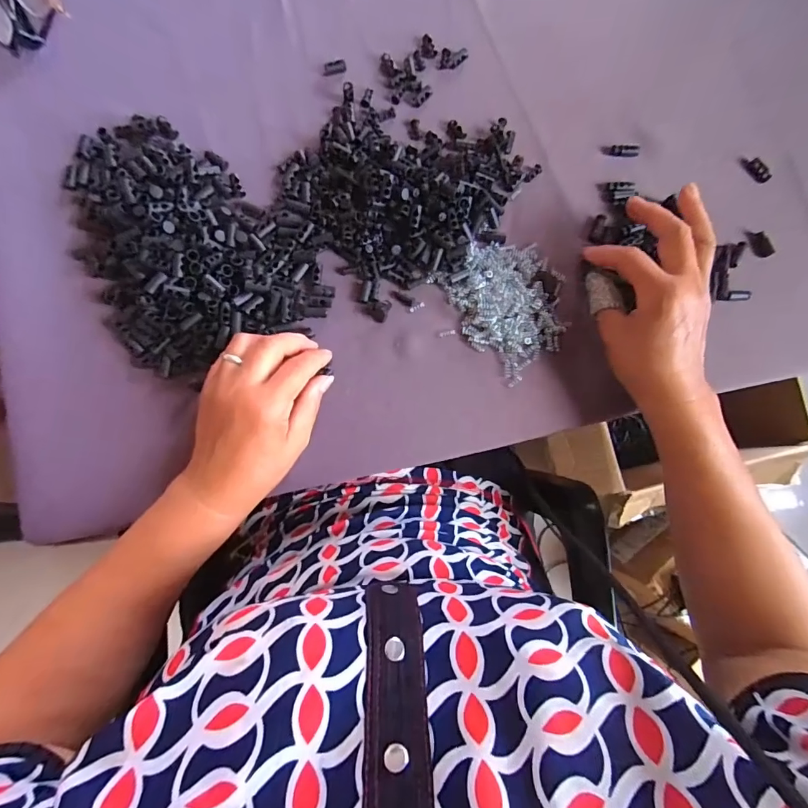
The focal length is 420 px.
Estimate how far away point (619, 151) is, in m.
0.388
